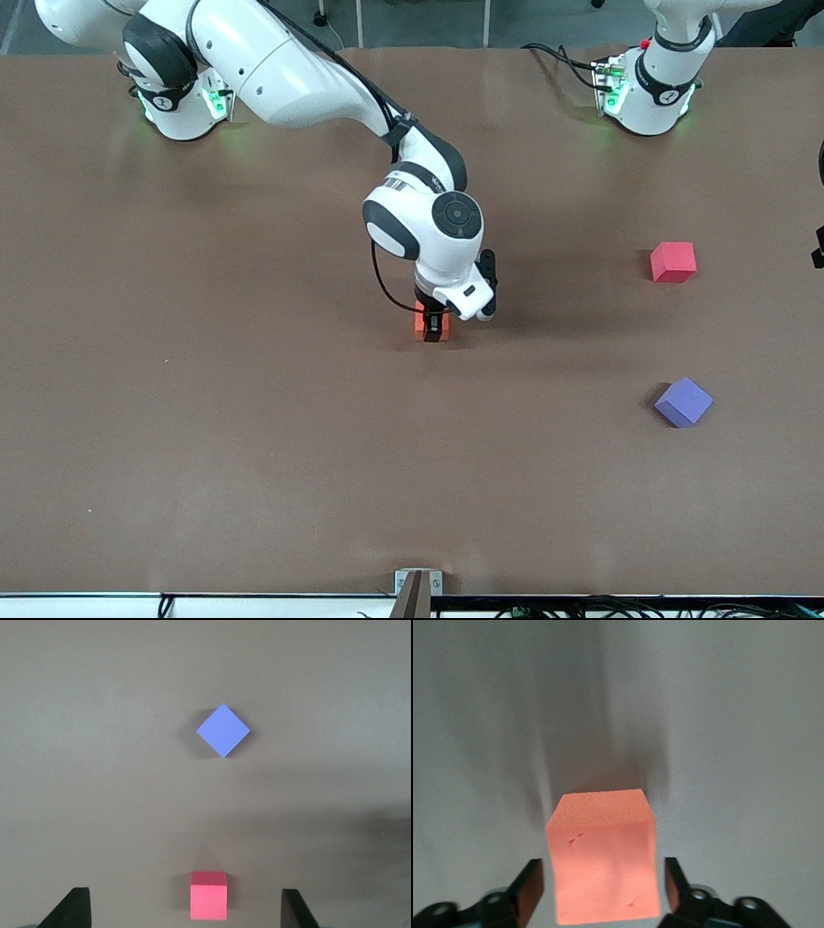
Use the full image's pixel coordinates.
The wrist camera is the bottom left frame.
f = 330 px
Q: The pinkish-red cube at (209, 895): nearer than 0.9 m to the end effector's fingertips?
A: Yes
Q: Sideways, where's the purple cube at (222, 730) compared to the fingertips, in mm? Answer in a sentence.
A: The TCP must translate sideways to align with the purple cube at (222, 730), by 35 mm right.
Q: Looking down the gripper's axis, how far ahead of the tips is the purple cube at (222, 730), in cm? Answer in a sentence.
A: The approach-axis offset between the TCP and the purple cube at (222, 730) is 35.1 cm.
